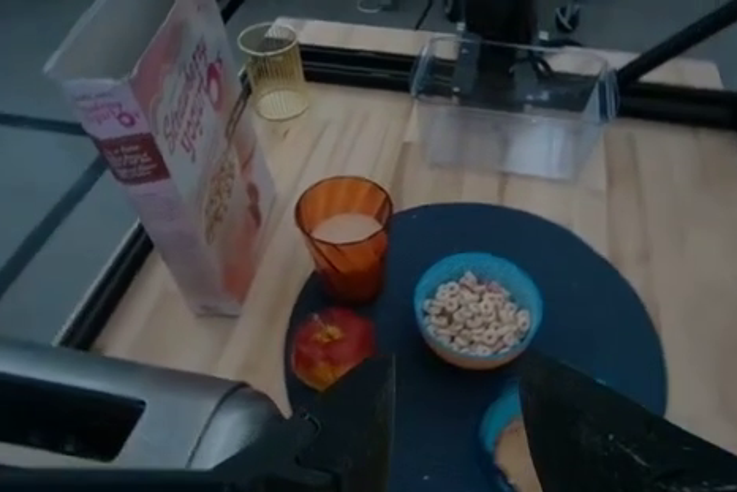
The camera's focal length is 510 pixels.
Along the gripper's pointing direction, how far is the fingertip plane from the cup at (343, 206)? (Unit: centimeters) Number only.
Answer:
43
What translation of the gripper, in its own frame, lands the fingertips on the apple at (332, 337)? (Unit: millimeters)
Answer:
83 to the left, 129 down, 293 forward
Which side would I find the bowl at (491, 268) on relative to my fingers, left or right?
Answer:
right
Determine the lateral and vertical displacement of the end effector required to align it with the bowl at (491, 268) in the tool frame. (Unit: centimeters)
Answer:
6 to the right, 10 down
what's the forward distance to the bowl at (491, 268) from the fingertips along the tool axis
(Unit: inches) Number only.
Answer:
16
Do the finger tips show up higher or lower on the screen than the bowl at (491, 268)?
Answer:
lower
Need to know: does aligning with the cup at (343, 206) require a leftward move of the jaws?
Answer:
yes
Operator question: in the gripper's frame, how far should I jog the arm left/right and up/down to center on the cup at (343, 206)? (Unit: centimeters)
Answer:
9 to the left, 4 down
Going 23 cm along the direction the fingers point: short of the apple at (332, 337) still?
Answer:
yes
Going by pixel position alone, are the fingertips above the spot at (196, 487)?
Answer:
yes
